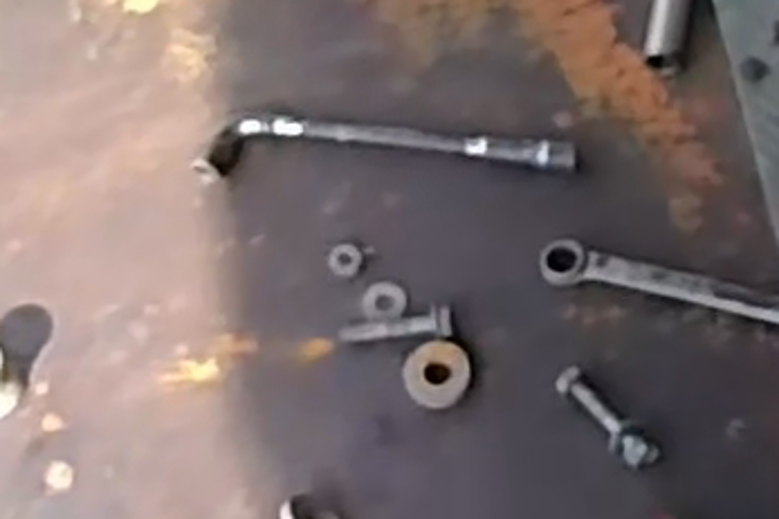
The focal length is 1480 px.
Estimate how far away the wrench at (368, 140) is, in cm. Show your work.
Opposite edges: (202, 150), (580, 147)
Actual size parallel to the image plane ≈ 17.1 cm
Size in pixels = √((580 - 202)² + (150 - 147)²) = 378 px
Depth = focal length · actual size / size in pixels = 1480 · 17.1 / 378 = 67.0 cm
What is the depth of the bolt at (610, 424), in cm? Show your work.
Opposite edges: (559, 374), (653, 467)
Actual size parallel to the image plane ≈ 5.4 cm
Size in pixels = √((653 - 559)² + (467 - 374)²) = 132 px
Depth = focal length · actual size / size in pixels = 1480 · 5.4 / 132 = 60.5 cm
